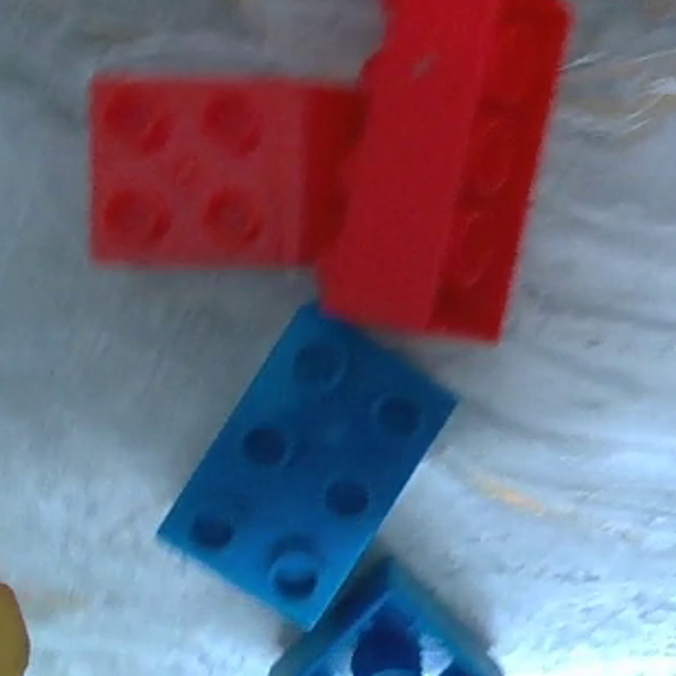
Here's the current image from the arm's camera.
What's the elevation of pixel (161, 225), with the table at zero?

Measured up from the table, pixel (161, 225) is at 21 millimeters.

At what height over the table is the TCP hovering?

The tool tip's height over the table is 75 millimeters.

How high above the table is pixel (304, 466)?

Pixel (304, 466) is 19 millimeters above the table.

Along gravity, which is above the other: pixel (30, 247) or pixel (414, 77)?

The one that's higher is pixel (414, 77).

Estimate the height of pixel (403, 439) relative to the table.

Pixel (403, 439) is 21 millimeters above the table.

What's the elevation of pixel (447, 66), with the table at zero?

Measured up from the table, pixel (447, 66) is at 32 millimeters.

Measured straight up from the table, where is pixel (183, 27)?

Relative to the table, the height of pixel (183, 27) is 0 millimeters.

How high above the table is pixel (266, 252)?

Relative to the table, the height of pixel (266, 252) is 18 millimeters.

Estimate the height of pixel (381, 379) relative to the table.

Relative to the table, the height of pixel (381, 379) is 19 millimeters.

